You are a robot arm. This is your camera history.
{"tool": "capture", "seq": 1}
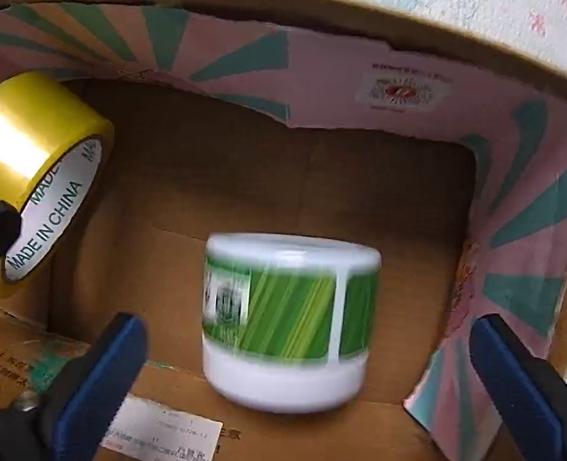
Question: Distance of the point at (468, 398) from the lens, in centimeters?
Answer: 13.8

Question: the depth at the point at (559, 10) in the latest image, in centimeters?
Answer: 15.1

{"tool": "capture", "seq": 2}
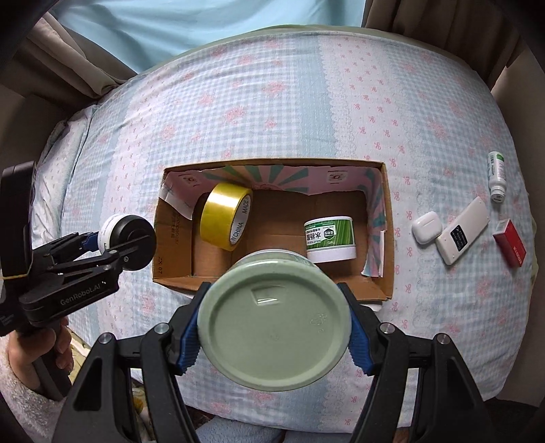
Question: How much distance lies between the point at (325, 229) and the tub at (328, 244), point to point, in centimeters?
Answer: 1.8

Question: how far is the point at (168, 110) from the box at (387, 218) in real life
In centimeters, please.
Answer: 47.7

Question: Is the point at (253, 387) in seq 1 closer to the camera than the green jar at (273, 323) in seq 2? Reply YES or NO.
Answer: NO

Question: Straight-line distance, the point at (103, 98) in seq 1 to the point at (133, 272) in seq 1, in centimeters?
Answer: 9.6

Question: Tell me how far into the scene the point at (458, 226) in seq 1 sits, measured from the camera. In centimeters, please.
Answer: 17.8

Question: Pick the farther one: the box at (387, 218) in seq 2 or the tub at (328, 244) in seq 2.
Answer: tub

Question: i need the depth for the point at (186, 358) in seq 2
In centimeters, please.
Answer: 6.9

